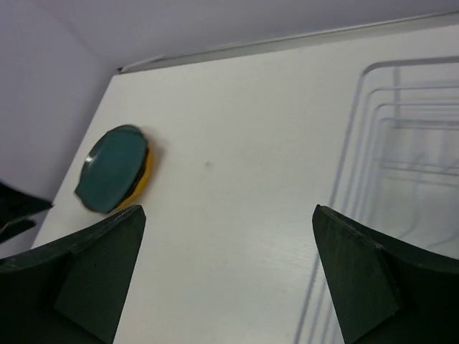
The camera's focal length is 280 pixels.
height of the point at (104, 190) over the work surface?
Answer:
About 39 millimeters.
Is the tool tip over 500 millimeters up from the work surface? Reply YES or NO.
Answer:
NO.
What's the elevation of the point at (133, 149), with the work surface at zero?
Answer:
About 44 millimeters.
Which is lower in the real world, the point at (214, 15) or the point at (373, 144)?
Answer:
The point at (373, 144).
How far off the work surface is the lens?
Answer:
About 394 millimeters.
